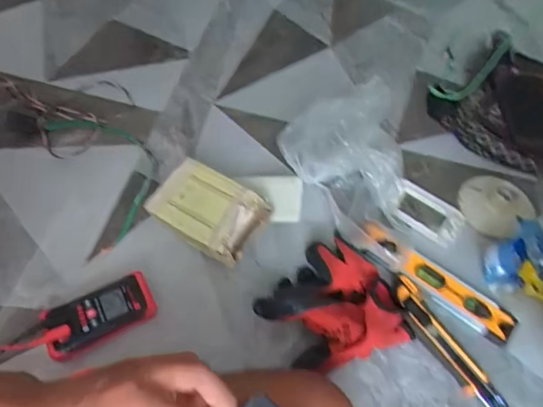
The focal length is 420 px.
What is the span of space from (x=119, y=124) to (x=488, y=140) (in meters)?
0.582

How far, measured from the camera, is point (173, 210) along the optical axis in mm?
538

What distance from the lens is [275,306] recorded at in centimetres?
47.9

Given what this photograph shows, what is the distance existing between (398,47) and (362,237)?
596 millimetres

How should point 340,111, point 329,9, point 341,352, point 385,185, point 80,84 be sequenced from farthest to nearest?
point 329,9 > point 80,84 > point 385,185 > point 340,111 > point 341,352

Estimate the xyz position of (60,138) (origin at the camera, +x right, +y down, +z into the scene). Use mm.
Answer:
(-328, -101, 658)

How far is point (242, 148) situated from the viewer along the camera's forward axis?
64.5 centimetres

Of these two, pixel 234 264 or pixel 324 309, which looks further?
pixel 234 264

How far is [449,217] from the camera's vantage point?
60.8 cm

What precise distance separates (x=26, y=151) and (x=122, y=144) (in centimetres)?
14.4

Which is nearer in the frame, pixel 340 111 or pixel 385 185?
pixel 340 111

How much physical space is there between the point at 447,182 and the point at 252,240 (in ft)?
1.122

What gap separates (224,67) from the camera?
825mm

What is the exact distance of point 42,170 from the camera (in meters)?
0.634

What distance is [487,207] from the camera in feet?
2.014

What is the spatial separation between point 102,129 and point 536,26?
92.7 centimetres

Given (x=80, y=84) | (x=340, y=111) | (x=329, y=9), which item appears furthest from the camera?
(x=329, y=9)

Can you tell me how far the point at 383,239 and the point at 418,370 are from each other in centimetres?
16.4

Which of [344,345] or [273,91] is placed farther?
[273,91]

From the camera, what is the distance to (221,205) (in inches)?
20.88

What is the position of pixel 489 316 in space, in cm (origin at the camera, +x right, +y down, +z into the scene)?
(26.6, 13.7, 51.4)

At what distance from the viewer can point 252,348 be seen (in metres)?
0.501

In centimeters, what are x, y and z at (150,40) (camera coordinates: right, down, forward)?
(-22.2, -30.0, 77.5)
